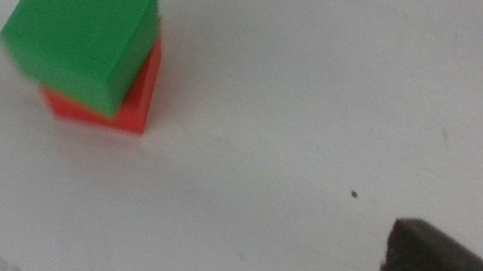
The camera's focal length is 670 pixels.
How far are the gripper fingertips from the green cube, in inches? Reply in plain English. approx 7.2 in
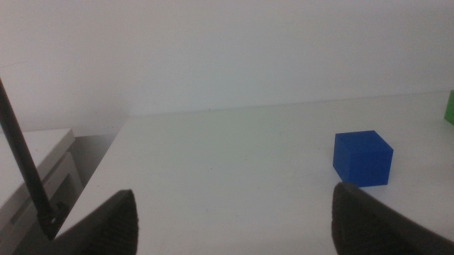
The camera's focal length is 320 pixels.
How far are the gripper fingertips from the blue cube, in inches? Reply in plain English. approx 11.7 in
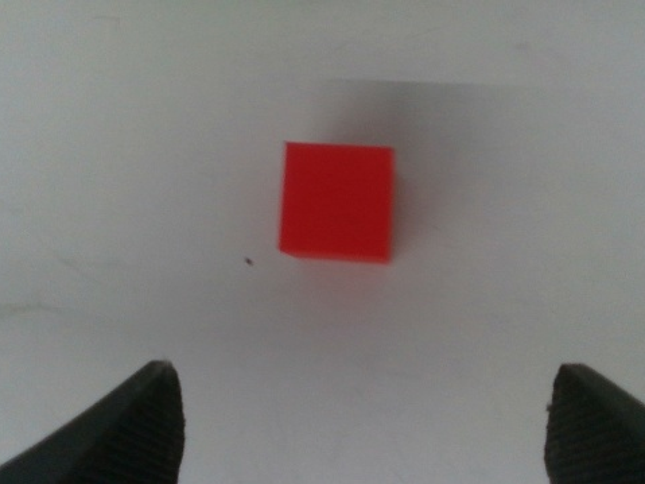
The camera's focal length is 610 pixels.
How far are the gripper fingertips from the red cube, in inches? Reply in plain English. approx 6.6 in
